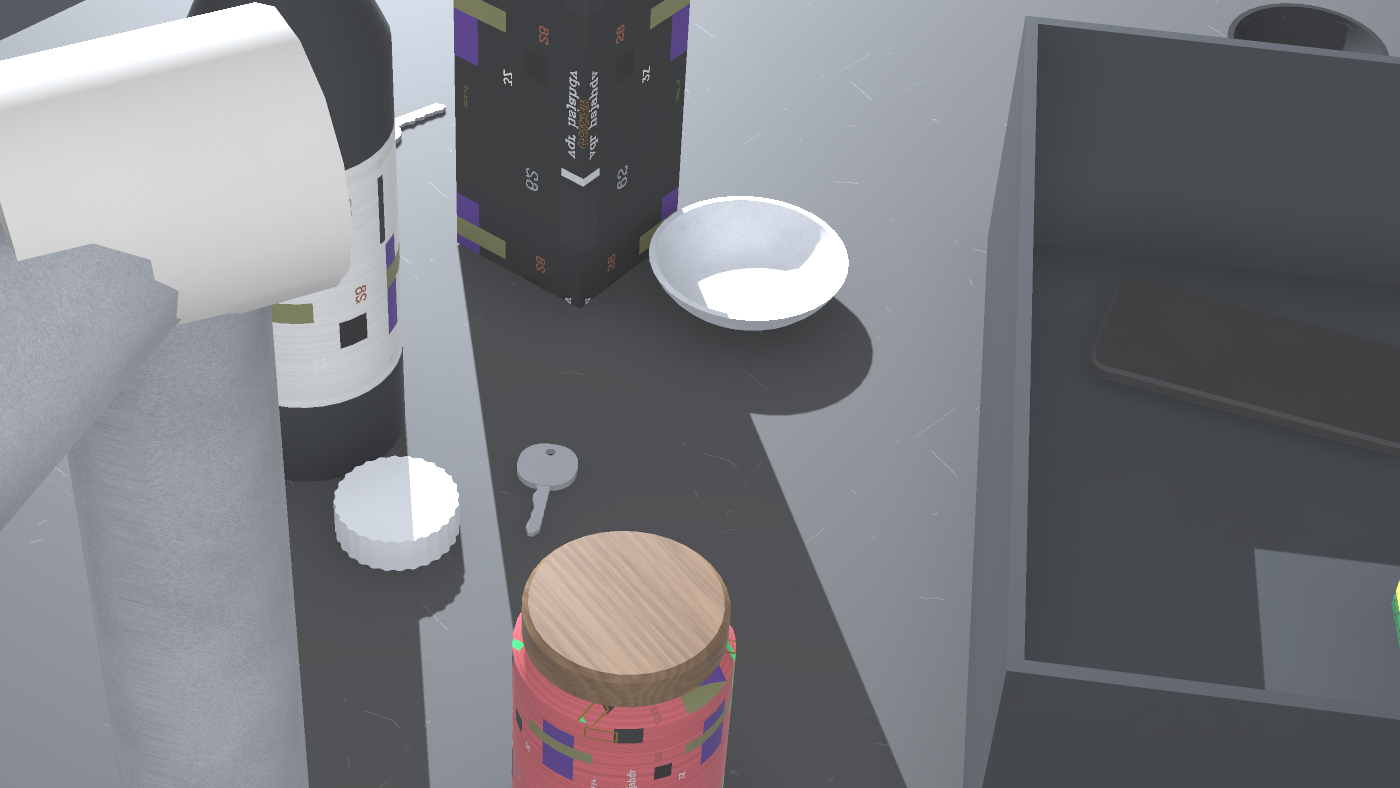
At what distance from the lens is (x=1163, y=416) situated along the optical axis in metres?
1.013

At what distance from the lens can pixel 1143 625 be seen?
921 mm

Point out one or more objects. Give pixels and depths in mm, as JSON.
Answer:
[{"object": "key", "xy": [545, 476], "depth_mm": 965}, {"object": "jar", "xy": [622, 667], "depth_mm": 740}]

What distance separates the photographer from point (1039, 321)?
1056 mm

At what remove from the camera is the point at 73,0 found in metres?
2.689

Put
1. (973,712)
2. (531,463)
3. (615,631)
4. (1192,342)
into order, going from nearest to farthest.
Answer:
(615,631), (973,712), (531,463), (1192,342)

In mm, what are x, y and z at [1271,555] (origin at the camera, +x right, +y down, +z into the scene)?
(228, 65, 954)

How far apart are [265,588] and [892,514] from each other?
17.71 inches

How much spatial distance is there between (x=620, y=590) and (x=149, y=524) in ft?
0.867

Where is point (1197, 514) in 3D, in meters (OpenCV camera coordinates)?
(0.202, 0.049, 0.970)

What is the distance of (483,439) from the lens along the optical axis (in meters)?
0.984

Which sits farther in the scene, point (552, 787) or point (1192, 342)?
point (1192, 342)

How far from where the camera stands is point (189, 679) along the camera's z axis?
21.86 inches

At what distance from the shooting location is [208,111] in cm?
46.4

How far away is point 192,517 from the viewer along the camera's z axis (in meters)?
0.521

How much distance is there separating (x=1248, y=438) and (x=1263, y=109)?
5.76 inches

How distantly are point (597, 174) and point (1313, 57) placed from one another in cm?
30.9
